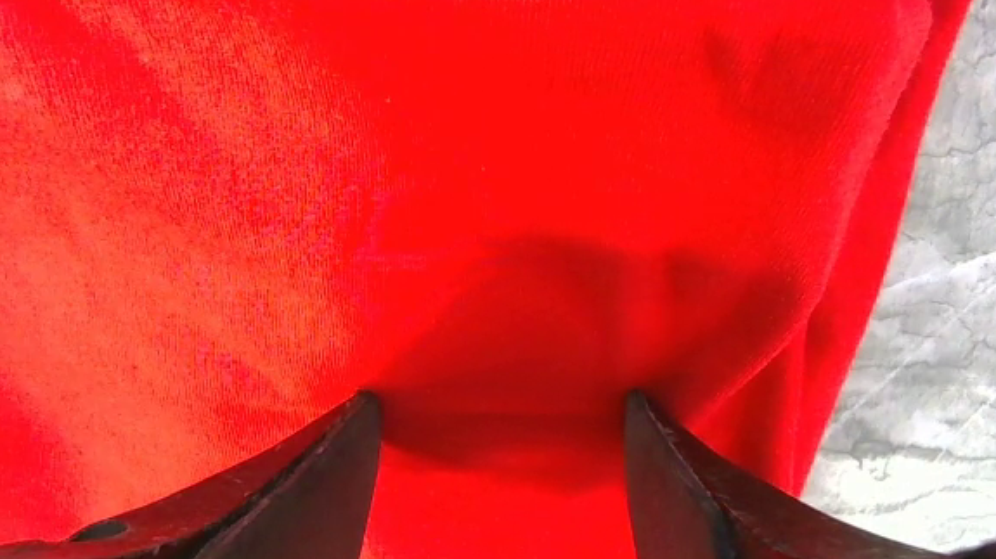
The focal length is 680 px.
Question: Checking: how far is the red cloth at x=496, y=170 from my camera right now? Roughly is fine.
Answer: 12 cm

